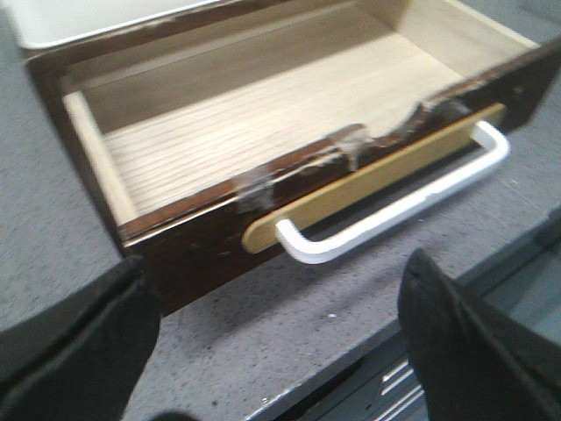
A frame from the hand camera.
A string stretched from point [234, 146] to point [223, 217] would measure 124 mm.
A string stretched from point [143, 143] to point [195, 166] would measure 51 mm.
A string stretched from point [125, 126] to point [172, 30] would measure 98 mm.
The camera sees point [172, 30] at a depth of 292 mm.
When point [223, 217] and point [234, 146] are compared by camera distance, the farther is point [234, 146].
The camera sees point [125, 126] at a depth of 352 mm.
For point [143, 143] versus point [345, 153], the deeper object is point [143, 143].
Point [195, 166] has a depth from the camera of 321 mm.
